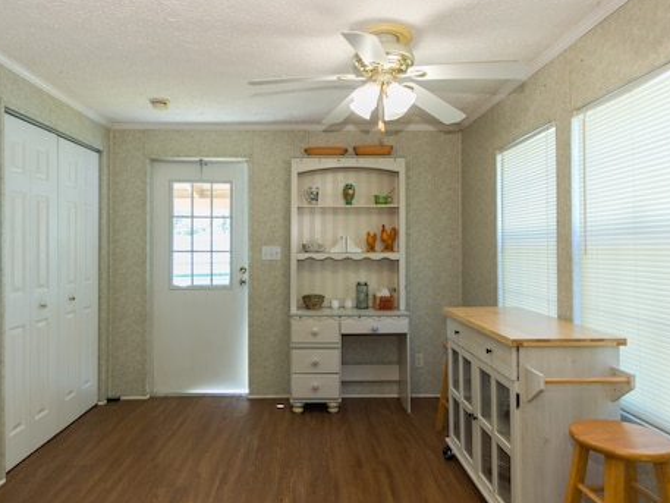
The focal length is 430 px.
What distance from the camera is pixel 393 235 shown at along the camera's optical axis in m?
3.79

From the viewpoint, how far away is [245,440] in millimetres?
2941

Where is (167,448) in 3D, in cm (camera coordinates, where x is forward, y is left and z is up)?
(281, 113, -133)

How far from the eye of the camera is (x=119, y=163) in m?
3.70

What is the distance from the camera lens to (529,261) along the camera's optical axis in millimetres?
2783

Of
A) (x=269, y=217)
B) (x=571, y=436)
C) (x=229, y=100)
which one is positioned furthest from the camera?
(x=269, y=217)

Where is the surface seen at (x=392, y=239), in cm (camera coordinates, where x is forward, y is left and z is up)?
(379, -49, 10)

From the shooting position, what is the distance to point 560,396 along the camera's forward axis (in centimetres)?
180

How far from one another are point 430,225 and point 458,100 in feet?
3.64

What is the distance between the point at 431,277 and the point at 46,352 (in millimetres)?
3087

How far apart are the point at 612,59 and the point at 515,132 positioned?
920 mm

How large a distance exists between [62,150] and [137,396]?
7.06 feet

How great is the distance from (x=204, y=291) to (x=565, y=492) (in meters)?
3.05

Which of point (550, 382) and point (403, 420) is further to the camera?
point (403, 420)

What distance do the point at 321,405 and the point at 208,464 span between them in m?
1.20

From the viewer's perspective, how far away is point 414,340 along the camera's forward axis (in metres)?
3.89

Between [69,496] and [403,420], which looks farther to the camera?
[403,420]

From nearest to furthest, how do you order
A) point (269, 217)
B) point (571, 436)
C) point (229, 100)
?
point (571, 436) → point (229, 100) → point (269, 217)

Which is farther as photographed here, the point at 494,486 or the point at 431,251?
the point at 431,251

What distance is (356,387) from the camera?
12.6 feet

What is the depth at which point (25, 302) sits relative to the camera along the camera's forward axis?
8.54ft

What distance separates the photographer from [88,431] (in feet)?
9.91

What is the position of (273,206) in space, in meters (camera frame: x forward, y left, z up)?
(3.81, 0.56, 0.41)
